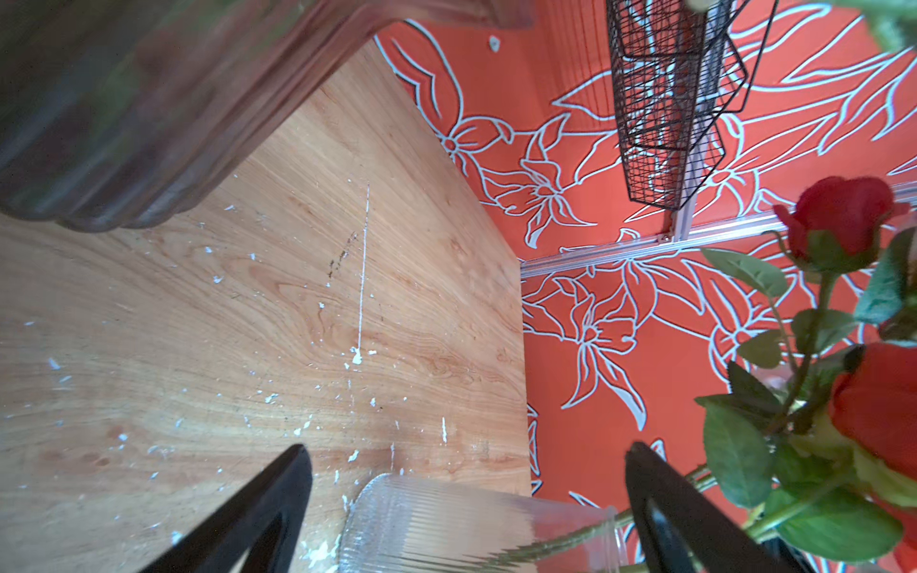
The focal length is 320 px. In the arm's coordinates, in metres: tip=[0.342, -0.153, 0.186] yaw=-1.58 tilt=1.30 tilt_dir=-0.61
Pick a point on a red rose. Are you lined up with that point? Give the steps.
Red rose: at (842, 206)
Spot straight below the gripper: (151, 456)
Gap right in the image ≈ 0.148 m
Gap up in the image ≈ 0.124 m
Image right, in the arm's axes = (cos(yaw), sin(yaw)) = (cos(-1.58), sin(-1.58)) = (-0.009, -1.000)
Image up, in the arm's axes = (-sin(yaw), cos(yaw)) = (1.000, -0.009)
Move = gap right × image right + gap up × image up = 0.148 × (-0.009, -1.000) + 0.124 × (1.000, -0.009) = (0.123, -0.149) m
Goal = tip + move = (0.342, -0.153) + (0.123, -0.149) = (0.465, -0.302) m
Distance to move = √(0.123² + (-0.149)²) = 0.193 m
Lined up (within 0.02 m)? 0.193 ≥ 0.02, so no
